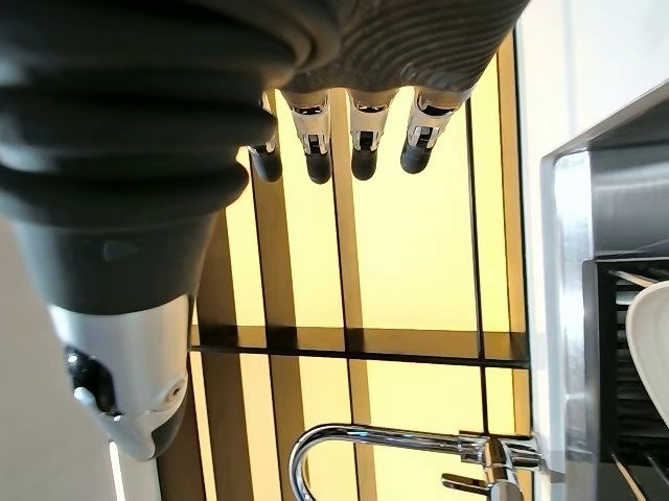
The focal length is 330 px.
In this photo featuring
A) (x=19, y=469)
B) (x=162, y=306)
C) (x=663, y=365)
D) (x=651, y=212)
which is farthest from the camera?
(x=19, y=469)

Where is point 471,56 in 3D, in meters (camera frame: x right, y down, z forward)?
(0.037, -0.050, 0.080)

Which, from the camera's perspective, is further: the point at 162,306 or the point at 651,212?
the point at 651,212

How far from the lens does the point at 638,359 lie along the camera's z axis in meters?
0.221

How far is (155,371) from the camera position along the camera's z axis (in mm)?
72

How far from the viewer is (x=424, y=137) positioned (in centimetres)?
14.3

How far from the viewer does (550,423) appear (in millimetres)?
407

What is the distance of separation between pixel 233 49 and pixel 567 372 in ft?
1.553

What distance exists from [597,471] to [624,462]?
0.125 feet

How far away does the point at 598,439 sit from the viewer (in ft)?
1.131

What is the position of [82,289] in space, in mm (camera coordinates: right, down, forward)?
(-41, 4, 58)

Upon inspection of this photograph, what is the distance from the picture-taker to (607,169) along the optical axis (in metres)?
0.336

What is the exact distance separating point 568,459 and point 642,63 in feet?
1.358

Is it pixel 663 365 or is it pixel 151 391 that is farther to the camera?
pixel 663 365

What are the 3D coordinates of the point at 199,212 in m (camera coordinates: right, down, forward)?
(-0.022, -0.010, 0.061)

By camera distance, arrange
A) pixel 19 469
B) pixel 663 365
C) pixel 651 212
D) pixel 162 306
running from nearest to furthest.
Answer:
pixel 162 306 → pixel 663 365 → pixel 651 212 → pixel 19 469

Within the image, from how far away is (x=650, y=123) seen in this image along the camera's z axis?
0.777 ft

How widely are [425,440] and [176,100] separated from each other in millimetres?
528

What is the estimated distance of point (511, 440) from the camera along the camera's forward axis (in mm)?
444

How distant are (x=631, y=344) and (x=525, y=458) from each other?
293 mm

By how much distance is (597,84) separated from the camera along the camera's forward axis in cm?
23.8

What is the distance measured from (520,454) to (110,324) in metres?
0.533

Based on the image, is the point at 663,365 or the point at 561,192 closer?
the point at 663,365
